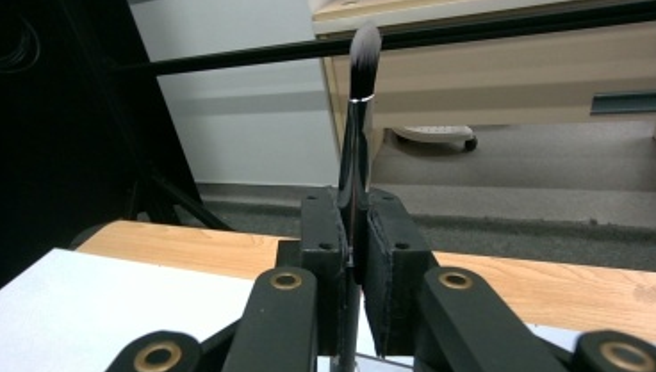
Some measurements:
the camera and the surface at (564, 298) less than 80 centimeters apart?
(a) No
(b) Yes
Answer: b
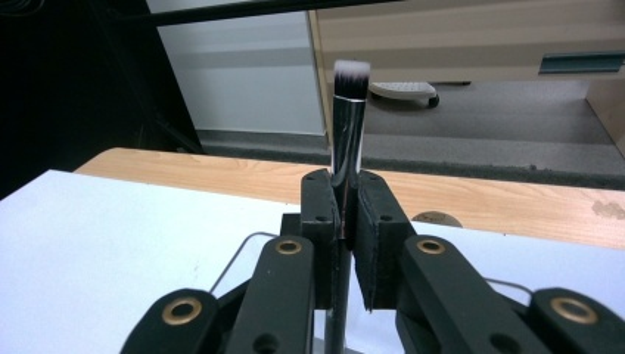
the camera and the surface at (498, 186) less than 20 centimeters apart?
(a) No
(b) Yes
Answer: a
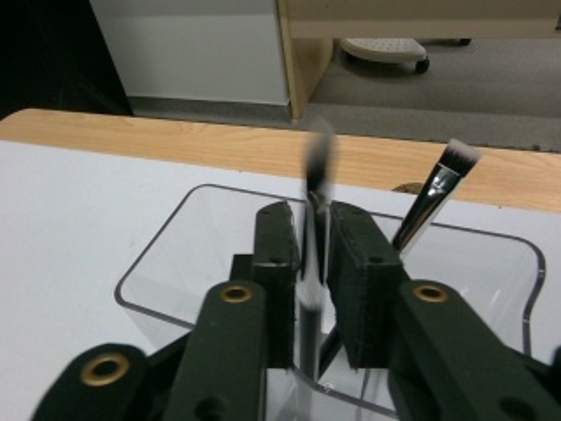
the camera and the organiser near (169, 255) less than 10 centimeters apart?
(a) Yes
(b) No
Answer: b
